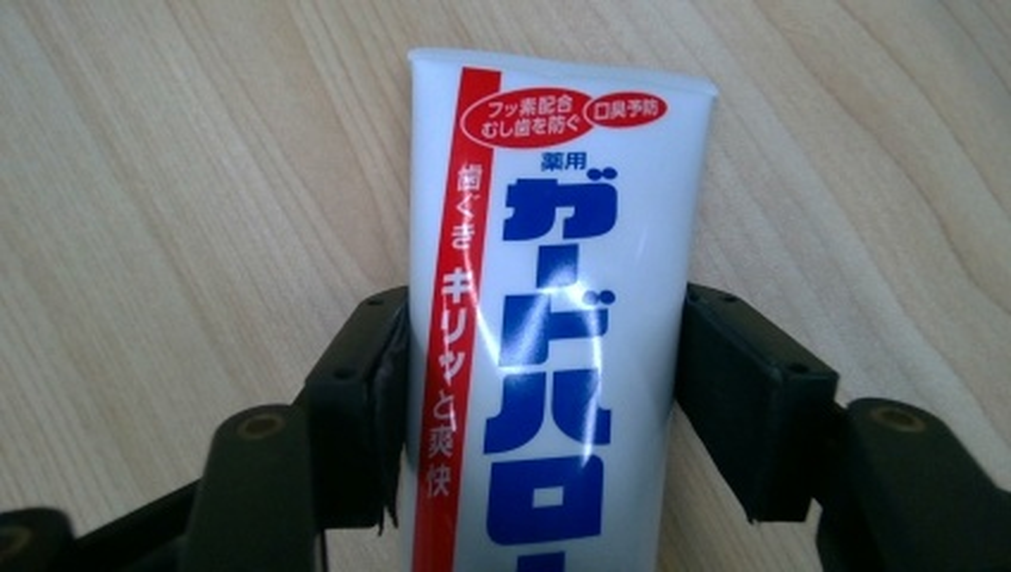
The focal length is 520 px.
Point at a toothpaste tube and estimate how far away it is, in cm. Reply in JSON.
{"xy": [559, 146], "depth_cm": 7.6}
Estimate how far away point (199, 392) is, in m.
0.109
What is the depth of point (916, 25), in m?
0.112
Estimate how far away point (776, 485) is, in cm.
6.8
